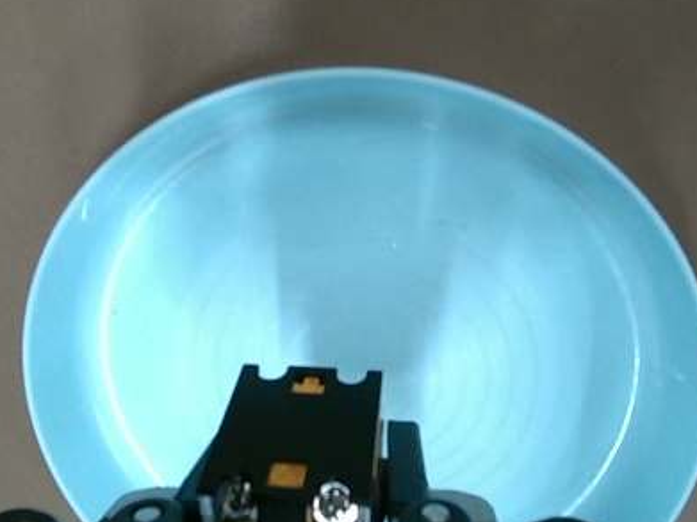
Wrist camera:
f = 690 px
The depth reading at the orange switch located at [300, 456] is 11.9 centimetres.
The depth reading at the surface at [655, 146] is 17.4 centimetres.
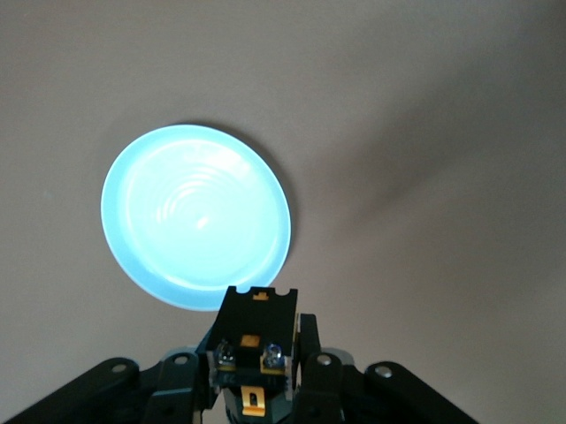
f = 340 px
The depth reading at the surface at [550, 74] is 27.4 centimetres.
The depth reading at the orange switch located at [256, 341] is 11.4 centimetres.
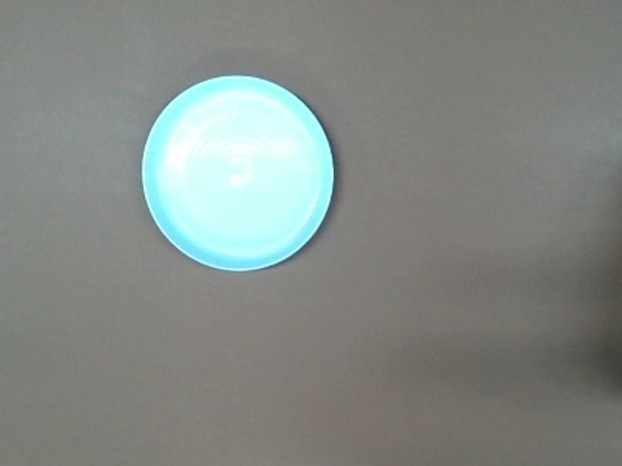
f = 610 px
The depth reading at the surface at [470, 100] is 58.5 centimetres.
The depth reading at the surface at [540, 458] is 60.4 centimetres.
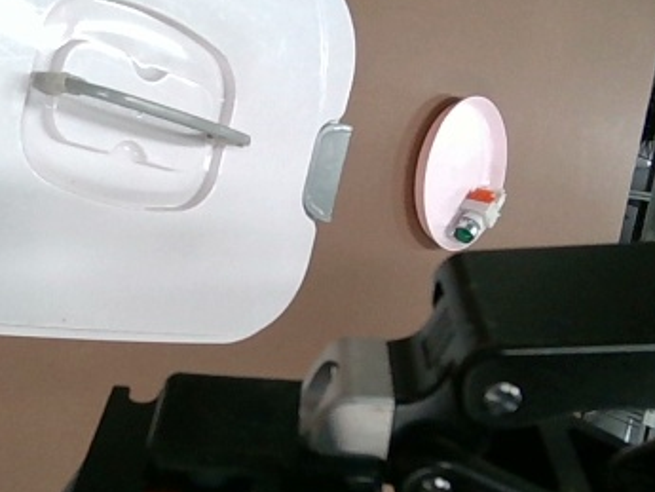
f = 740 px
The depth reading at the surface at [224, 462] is 11.8 centimetres.
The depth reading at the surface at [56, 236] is 33.5 centimetres.
